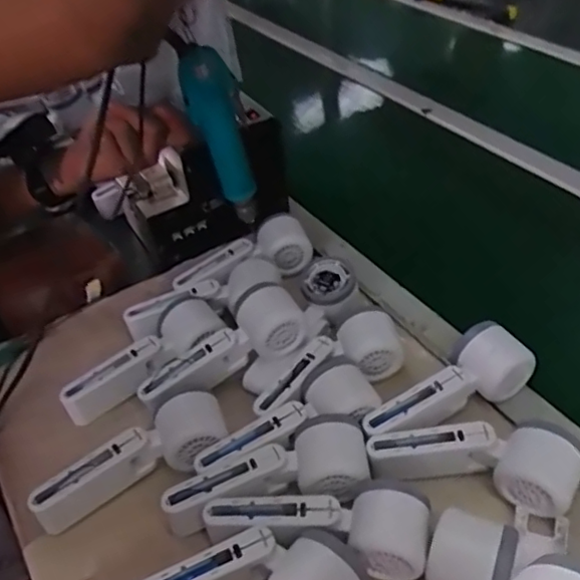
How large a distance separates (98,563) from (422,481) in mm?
269

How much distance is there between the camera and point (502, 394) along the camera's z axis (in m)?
0.557

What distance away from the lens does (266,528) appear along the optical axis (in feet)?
1.490

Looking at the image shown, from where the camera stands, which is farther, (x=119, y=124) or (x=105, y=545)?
(x=119, y=124)

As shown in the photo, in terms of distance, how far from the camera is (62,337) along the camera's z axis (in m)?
0.645

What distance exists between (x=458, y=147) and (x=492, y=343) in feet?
1.597

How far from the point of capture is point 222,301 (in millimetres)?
648

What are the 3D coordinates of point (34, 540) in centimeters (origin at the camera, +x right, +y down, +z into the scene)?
(-20.2, 19.8, 49.0)

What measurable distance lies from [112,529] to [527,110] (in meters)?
0.987

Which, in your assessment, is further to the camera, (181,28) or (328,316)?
(328,316)

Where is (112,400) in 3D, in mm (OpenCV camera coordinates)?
(-164, 103, 574)

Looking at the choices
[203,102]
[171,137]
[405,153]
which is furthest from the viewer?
[405,153]

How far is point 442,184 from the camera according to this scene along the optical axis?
3.168ft

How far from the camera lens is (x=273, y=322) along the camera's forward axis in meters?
0.555

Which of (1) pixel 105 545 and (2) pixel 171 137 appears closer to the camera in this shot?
(1) pixel 105 545

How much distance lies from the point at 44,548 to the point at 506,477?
365 millimetres

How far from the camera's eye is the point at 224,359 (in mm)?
560

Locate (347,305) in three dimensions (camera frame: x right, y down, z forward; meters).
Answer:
(0.058, 0.016, 0.623)

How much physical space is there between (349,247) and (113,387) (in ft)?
1.099

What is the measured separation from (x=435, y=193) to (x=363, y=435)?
56.1cm

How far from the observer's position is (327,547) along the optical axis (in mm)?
433

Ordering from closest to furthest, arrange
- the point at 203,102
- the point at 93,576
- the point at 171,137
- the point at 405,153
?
the point at 93,576 → the point at 203,102 → the point at 171,137 → the point at 405,153

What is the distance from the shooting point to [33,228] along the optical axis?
0.689 meters
